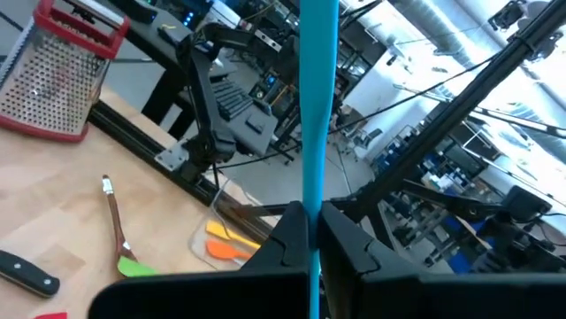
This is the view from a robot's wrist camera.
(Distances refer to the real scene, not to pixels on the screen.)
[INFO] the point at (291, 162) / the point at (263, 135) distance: 318.4cm.
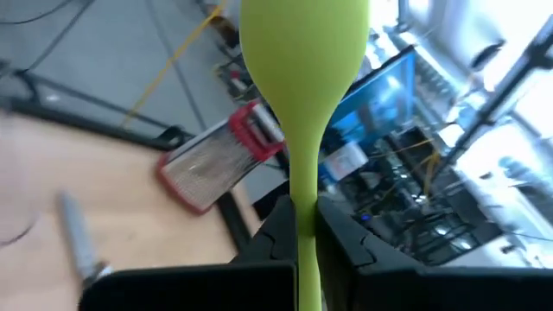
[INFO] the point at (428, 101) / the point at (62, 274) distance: 449.7cm.
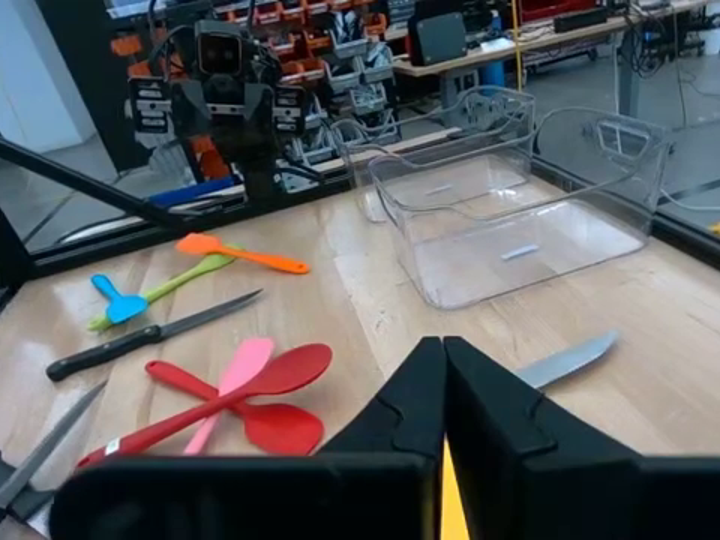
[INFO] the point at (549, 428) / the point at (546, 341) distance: 32.9cm.
